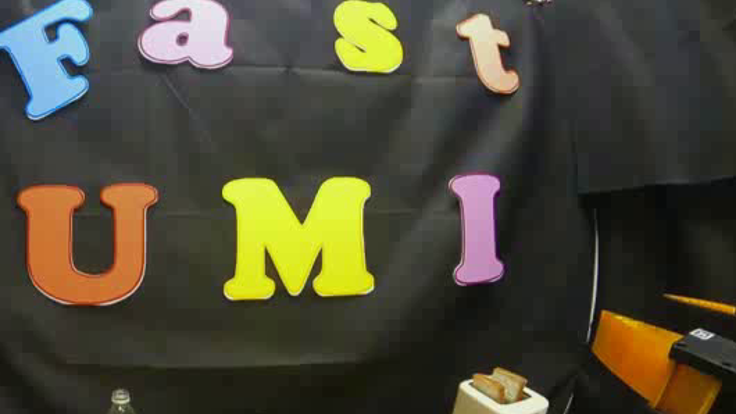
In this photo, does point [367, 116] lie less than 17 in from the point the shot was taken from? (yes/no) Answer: No.
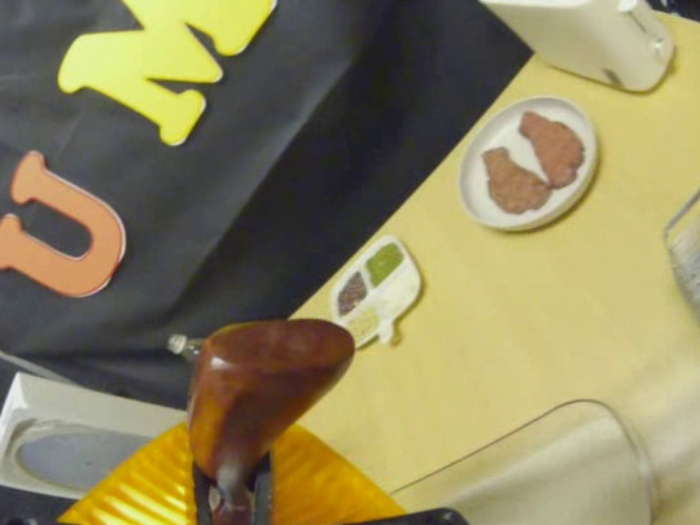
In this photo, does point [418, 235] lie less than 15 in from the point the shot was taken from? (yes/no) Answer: No.
